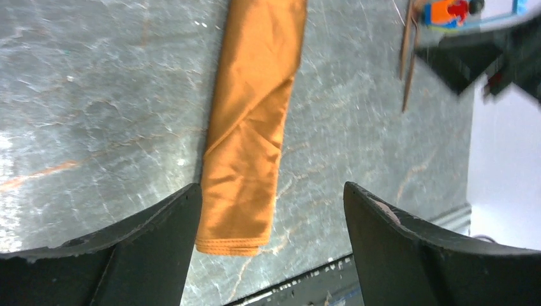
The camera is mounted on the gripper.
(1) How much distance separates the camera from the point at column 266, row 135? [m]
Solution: About 0.285 metres.
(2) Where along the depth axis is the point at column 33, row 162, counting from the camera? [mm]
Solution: Somewhere near 195 millimetres.
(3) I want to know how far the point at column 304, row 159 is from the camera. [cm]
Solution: It's about 35.2 centimetres away.
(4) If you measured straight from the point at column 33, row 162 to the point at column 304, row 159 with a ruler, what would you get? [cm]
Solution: Somewhere around 26.3 centimetres.
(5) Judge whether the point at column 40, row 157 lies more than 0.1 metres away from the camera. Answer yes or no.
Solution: yes
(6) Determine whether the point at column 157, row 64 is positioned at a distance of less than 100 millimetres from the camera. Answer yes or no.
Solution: no
